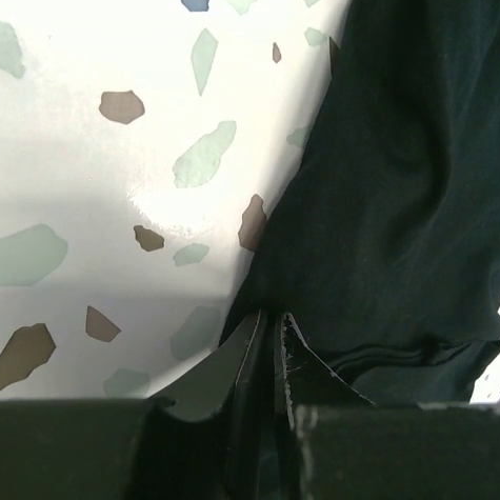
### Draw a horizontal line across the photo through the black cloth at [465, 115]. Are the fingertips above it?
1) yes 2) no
2) no

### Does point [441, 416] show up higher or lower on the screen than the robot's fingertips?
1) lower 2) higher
1) lower

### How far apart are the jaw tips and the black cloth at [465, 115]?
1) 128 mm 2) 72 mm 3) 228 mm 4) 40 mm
1) 128 mm

